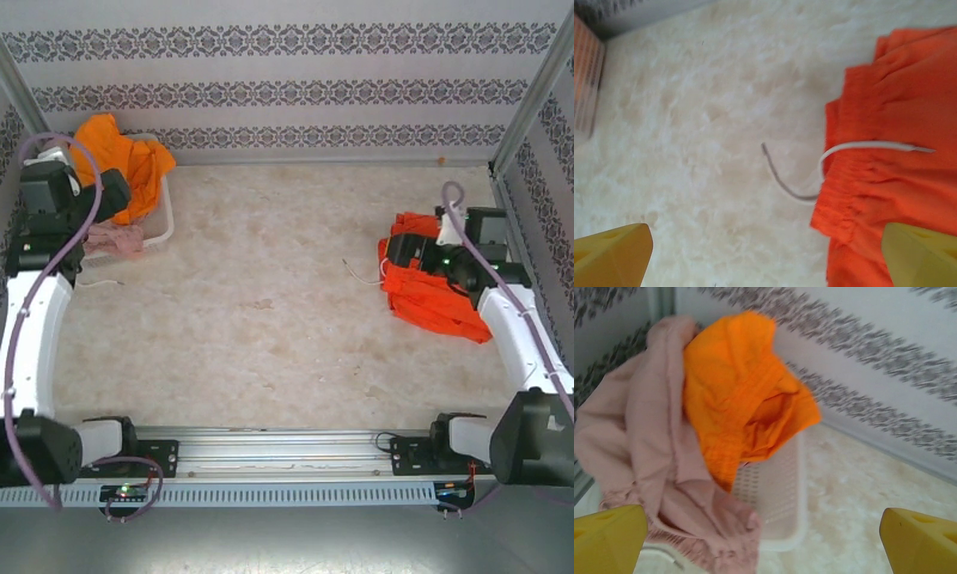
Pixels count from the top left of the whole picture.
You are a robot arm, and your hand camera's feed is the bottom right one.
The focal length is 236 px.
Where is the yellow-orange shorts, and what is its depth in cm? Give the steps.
Position in the image: (735, 401)
Opposite edges: (706, 328), (771, 454)
Span in the image = √((771 - 706)² + (454 - 328)²) = 142 px
Physical span ≈ 23.2 cm
Distance = focal length × physical span / span in the image = 236 × 23.2 / 142 = 38.6 cm
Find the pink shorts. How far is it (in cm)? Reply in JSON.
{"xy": [640, 437], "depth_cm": 24.7}
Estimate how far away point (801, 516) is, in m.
0.32
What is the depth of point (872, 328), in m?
0.40
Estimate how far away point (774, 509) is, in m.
0.38
